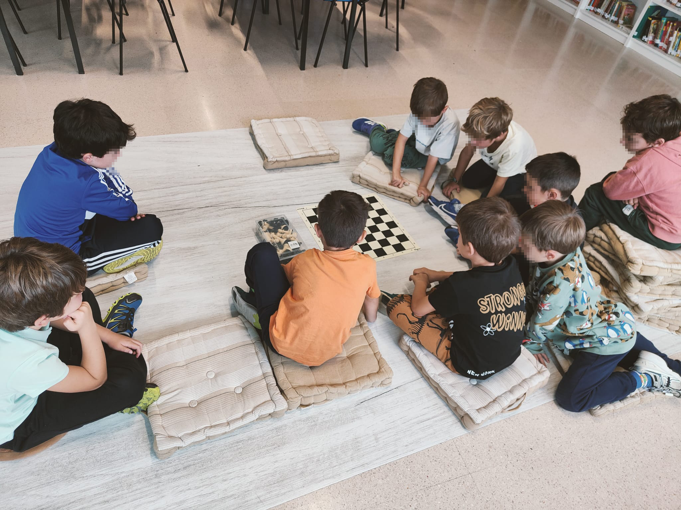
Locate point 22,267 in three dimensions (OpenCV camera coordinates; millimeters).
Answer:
(-782, 31, 1090)

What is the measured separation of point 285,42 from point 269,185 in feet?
6.77

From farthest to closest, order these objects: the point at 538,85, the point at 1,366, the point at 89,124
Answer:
the point at 538,85
the point at 89,124
the point at 1,366

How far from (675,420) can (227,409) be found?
1.80 m

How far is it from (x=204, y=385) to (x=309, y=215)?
1110 mm

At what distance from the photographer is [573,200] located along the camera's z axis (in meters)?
2.35

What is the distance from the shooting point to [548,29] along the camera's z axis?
5094 millimetres

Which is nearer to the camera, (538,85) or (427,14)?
(538,85)

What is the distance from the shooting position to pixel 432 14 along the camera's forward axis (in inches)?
194

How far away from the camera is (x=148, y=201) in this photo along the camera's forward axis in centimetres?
229

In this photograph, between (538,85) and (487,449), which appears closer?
(487,449)

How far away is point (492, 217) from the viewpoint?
1572 mm

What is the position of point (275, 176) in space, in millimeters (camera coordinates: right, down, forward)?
(-377, -457, 2582)

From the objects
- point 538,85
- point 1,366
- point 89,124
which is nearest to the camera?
point 1,366

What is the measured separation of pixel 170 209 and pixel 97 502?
137 centimetres

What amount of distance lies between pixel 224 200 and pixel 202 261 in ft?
1.48

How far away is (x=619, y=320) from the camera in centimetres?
176

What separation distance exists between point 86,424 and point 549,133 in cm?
347

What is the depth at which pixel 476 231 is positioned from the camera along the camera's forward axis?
158 cm

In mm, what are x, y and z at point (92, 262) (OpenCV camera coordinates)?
(-1016, 32, 1812)

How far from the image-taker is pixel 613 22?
502 cm

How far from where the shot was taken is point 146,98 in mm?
3006

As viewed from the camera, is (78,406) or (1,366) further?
(78,406)
